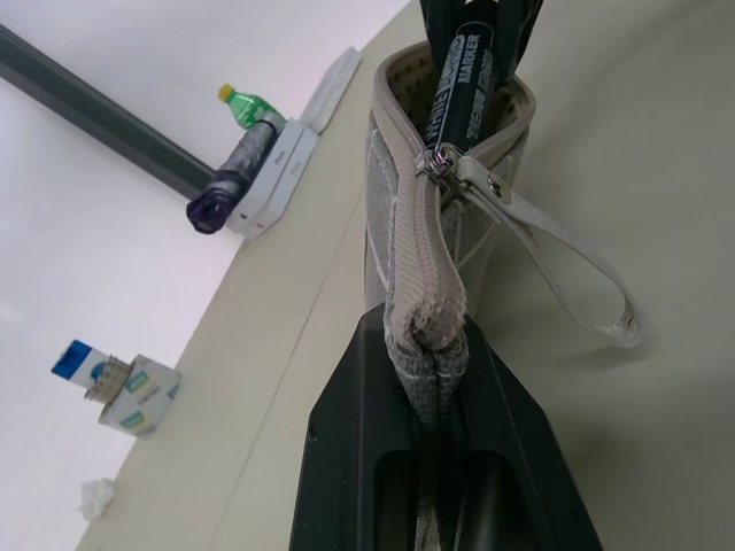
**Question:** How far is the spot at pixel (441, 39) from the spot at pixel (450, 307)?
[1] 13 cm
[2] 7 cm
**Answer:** 1

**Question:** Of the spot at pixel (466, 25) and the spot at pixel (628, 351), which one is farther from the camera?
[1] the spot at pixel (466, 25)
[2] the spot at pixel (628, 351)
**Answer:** 1

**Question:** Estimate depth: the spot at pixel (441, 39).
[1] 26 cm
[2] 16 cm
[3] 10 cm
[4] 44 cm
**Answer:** 2

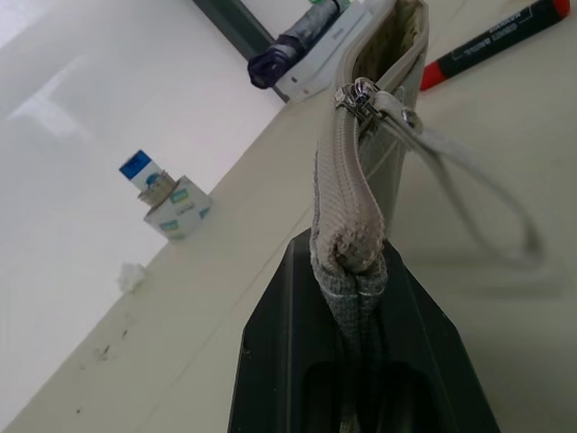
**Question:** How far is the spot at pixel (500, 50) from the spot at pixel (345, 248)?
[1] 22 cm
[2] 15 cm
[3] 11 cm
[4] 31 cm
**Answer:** 4

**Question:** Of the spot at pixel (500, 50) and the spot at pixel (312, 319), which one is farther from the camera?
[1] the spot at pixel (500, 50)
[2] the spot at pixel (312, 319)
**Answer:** 1

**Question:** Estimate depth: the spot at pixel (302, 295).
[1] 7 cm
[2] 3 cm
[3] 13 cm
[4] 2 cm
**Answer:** 1

